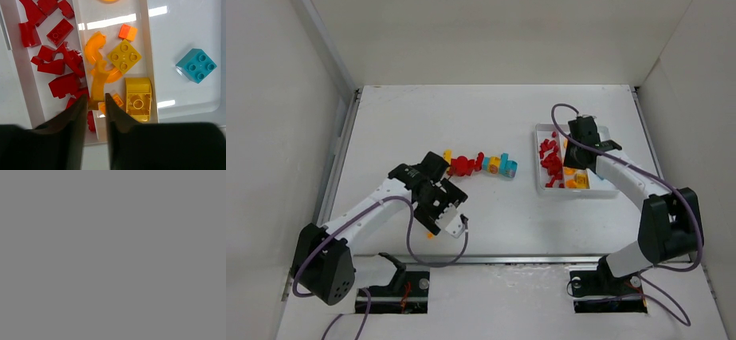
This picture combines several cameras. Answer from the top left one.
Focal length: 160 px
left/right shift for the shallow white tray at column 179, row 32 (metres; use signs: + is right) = 0.11
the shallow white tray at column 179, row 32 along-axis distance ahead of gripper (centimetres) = 9
